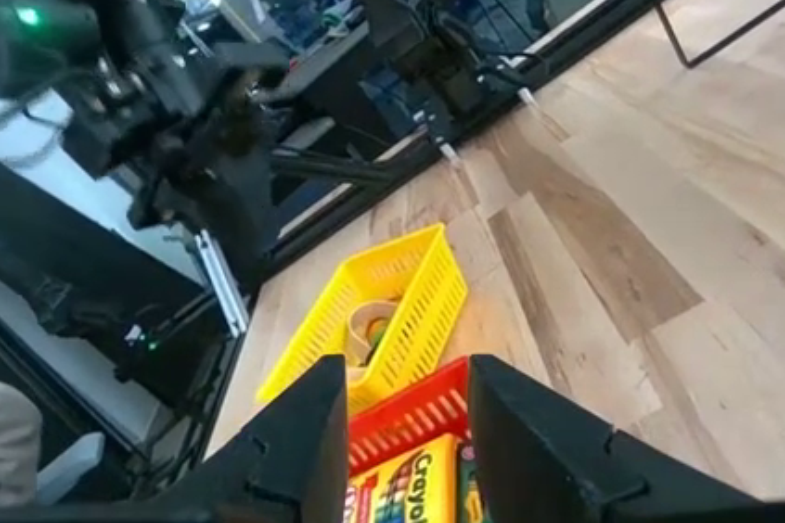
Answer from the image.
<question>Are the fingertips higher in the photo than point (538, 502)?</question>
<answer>Yep.</answer>
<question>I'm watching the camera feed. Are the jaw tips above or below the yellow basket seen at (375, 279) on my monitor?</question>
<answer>The jaw tips appear below the yellow basket seen at (375, 279) in the image.</answer>
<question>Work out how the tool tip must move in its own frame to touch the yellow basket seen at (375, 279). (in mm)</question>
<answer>The fingertips will meet the yellow basket seen at (375, 279) after a gripper-frame move of 1 millimetre to the left, 121 millimetres down and 369 millimetres forward.</answer>
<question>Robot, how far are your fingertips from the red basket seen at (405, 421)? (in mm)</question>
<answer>roughly 211 millimetres</answer>
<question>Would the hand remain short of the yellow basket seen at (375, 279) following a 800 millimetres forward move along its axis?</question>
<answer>Nope.</answer>
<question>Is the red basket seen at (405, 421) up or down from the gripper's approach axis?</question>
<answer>To aim directly at the red basket seen at (405, 421), the end effector must shift, in its own frame, down.</answer>
